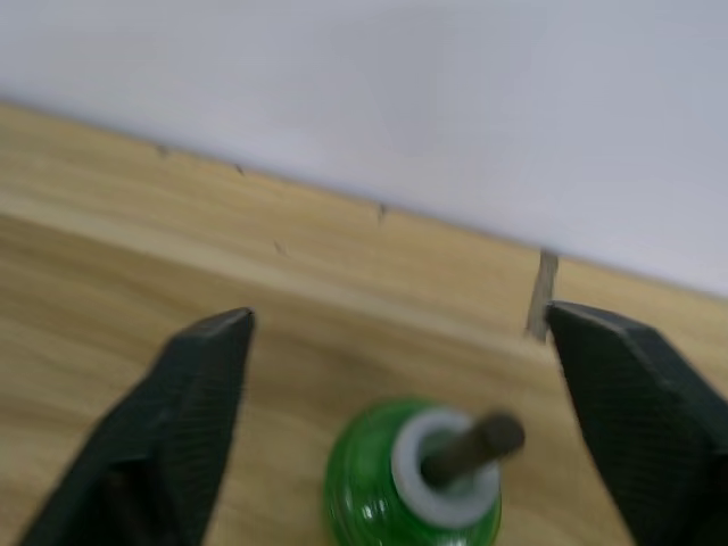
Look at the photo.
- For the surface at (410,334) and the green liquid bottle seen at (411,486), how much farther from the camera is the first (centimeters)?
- Something like 7.0 cm.
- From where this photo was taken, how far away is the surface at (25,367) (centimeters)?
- Approximately 13.8 cm.
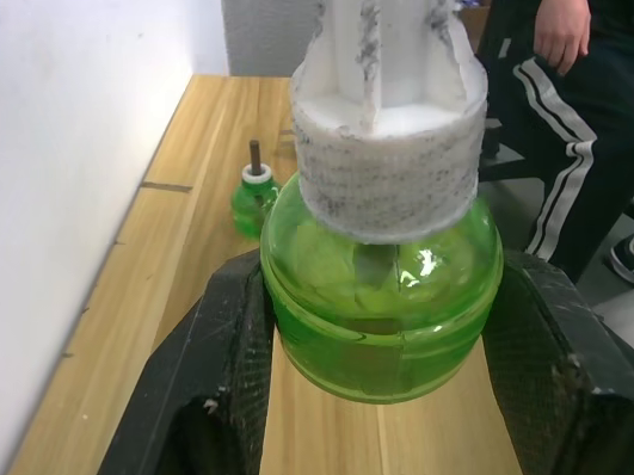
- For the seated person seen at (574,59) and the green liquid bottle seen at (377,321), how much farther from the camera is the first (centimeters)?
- Something like 73.3 cm.
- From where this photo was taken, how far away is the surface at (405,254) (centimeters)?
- Approximately 6.7 cm.
